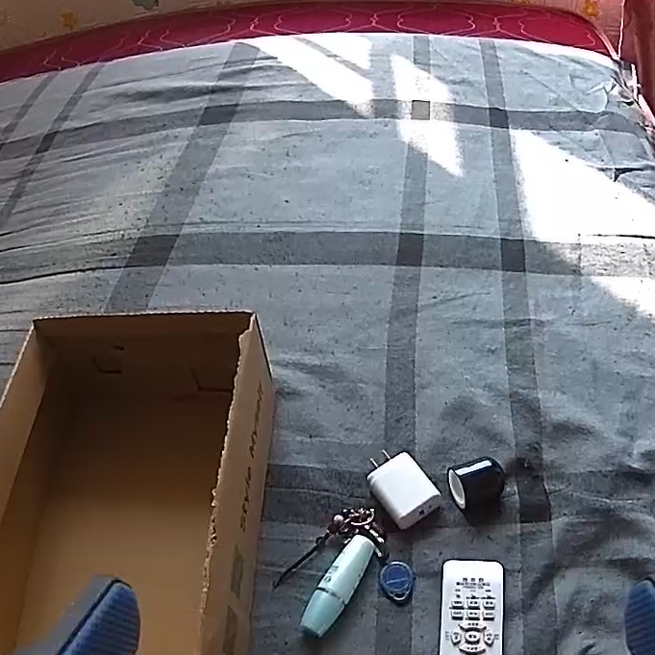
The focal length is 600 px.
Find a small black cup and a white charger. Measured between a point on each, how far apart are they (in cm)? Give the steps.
Small black cup: pixel (476, 485), depth ~ 47.7 cm
White charger: pixel (401, 490), depth ~ 48.4 cm
Offset across the image ~ 6.1 cm
Depth offset = 48.4 - 47.7 = 0.7 cm
Distance = sqrt(offset across the image**2 + depth offset**2) = sqrt(6.1**2 + 0.7**2) = 6.1 cm
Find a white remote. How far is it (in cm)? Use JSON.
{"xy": [473, 643], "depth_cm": 42.1}
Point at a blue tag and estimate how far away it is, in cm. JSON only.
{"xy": [394, 581], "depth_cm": 45.8}
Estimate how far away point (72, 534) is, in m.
0.48
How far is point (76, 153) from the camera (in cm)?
78.6
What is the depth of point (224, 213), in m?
0.69
